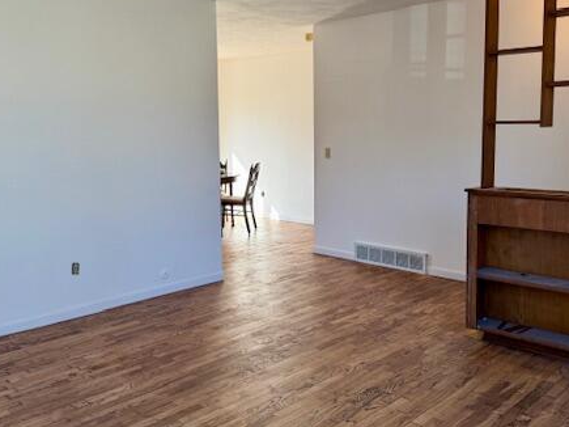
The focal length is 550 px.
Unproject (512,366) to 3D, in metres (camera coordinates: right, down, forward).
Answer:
(1.37, 0.91, 3.37)

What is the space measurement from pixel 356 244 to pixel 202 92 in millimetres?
2359

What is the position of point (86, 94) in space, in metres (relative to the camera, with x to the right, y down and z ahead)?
(-1.53, -0.92, 4.17)

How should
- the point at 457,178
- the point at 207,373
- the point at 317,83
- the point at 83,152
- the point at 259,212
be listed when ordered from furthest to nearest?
the point at 259,212 > the point at 317,83 > the point at 457,178 > the point at 83,152 > the point at 207,373

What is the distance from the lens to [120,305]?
4540mm

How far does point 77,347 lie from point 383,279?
2836 millimetres

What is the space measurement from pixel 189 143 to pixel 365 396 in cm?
282

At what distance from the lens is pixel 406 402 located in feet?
9.56

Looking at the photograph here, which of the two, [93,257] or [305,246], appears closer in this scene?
[93,257]

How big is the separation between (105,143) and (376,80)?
2.83 m

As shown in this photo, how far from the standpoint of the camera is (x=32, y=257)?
13.1ft

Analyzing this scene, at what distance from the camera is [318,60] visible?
6091mm

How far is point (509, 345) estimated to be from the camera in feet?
12.0

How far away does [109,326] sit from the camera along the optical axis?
4.08 m

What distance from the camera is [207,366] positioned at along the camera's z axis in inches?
133

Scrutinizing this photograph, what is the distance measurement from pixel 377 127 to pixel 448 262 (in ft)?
5.04

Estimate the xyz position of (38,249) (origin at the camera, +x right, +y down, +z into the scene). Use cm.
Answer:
(-181, 26, 403)

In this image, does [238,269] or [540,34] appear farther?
[238,269]

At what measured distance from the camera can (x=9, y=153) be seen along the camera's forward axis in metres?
3.80

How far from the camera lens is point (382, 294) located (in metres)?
4.82

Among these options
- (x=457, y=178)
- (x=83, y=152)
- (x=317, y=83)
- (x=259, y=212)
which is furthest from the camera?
(x=259, y=212)

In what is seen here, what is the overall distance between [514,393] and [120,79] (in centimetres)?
355

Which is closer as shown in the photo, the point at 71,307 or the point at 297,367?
the point at 297,367
